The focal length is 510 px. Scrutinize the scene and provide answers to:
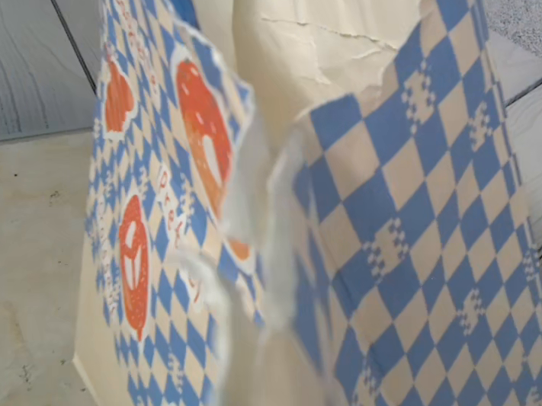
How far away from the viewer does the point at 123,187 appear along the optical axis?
0.17 m

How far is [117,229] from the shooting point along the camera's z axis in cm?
18.5

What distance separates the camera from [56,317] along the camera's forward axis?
527 mm

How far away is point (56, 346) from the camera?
0.51m

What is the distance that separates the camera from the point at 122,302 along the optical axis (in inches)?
7.73

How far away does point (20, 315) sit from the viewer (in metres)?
0.53

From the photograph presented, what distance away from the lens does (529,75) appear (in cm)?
54.6
